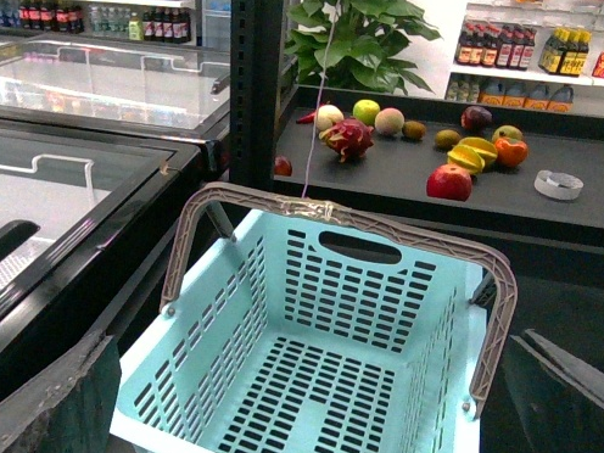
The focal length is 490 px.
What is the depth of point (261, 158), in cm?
93.3
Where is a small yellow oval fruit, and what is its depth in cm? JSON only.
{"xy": [460, 155], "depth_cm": 124.0}
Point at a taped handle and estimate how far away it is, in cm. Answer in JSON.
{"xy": [328, 212], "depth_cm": 39.0}
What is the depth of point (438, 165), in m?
1.29
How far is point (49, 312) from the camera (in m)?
0.51
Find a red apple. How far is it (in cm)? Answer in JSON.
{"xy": [449, 182], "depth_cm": 107.9}
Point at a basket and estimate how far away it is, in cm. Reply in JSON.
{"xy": [301, 398], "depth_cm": 62.0}
